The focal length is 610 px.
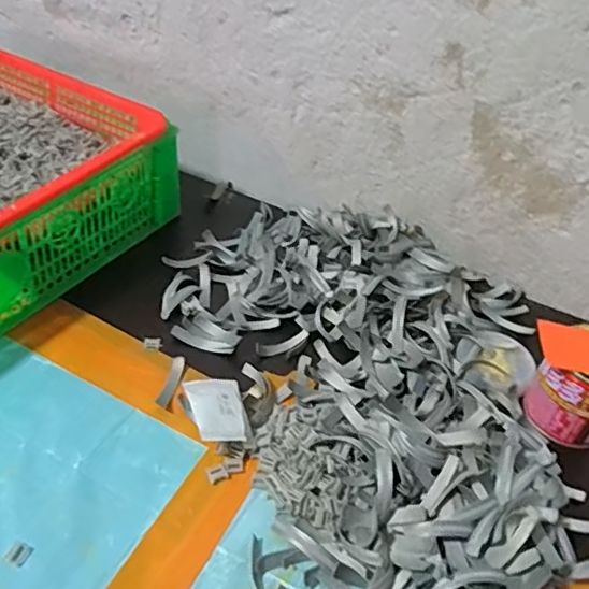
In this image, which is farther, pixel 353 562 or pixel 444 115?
pixel 444 115

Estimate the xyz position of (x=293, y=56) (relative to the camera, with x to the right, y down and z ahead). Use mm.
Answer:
(-1, -227, 582)

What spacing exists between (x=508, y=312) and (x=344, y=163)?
0.219m

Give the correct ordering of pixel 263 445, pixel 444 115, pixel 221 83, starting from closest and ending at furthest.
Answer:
pixel 263 445 → pixel 444 115 → pixel 221 83

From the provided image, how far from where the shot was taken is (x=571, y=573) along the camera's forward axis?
383 mm

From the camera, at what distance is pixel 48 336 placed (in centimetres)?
50.3

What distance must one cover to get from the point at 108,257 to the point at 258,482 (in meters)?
0.281

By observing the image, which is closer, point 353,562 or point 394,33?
point 353,562

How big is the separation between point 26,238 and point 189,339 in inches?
5.97

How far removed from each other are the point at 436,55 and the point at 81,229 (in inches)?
13.57

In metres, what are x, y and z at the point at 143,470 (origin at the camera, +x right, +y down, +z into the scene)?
(-0.103, 0.120, 0.414)

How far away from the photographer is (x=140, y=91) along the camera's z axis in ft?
2.288

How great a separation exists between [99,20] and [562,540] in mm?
659

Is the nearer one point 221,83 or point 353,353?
point 353,353

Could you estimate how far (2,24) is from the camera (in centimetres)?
73.5

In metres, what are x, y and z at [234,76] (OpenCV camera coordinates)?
(-0.061, -0.223, 0.625)

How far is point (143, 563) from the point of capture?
1.199 ft

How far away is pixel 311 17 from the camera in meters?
0.554

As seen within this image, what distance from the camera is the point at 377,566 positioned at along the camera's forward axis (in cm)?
36.2

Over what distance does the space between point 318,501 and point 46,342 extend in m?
0.258

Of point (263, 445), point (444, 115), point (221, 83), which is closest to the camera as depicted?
point (263, 445)

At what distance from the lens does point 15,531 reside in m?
0.372

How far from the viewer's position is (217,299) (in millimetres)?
562
